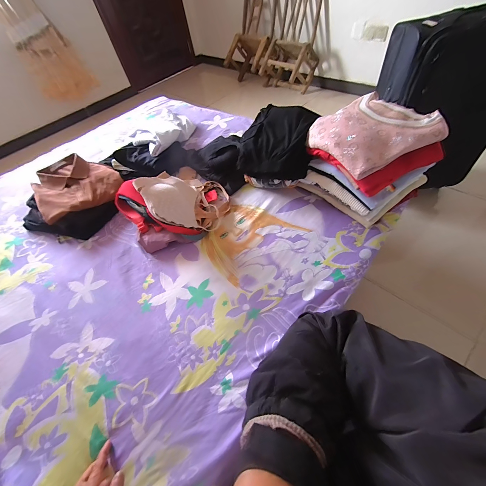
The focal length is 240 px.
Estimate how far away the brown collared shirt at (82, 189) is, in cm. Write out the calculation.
Endpoints: (36, 204), (118, 172)
True span ≈ 29.3 cm
Span in pixels = √((118 - 36)² + (204 - 172)²) = 88 px
Depth = focal length × true span / span in pixels = 240 × 29.3 / 88 = 79.9 cm
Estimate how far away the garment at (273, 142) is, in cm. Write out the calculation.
Endpoints: (238, 156), (310, 156)
True span ≈ 22.3 cm
Span in pixels = 310 - 238 = 72 px
Depth = focal length × true span / span in pixels = 240 × 22.3 / 72 = 74.3 cm
